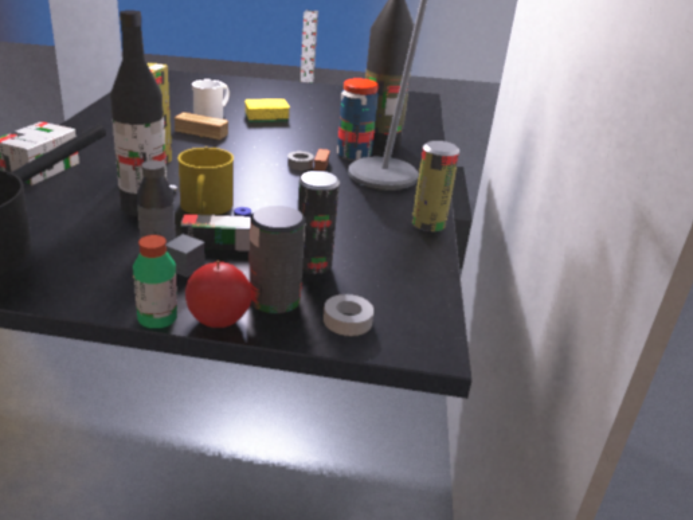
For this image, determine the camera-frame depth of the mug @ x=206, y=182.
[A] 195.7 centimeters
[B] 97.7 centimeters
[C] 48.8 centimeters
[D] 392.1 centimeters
B
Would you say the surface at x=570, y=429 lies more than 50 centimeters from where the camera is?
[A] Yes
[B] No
A
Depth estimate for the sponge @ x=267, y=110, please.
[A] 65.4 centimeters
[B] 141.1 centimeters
B
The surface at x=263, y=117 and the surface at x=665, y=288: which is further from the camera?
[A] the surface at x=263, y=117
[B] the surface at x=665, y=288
A
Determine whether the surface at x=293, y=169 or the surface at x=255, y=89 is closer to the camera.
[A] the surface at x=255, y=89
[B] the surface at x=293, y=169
B
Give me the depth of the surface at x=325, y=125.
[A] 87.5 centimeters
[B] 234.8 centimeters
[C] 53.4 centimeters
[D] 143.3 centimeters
D
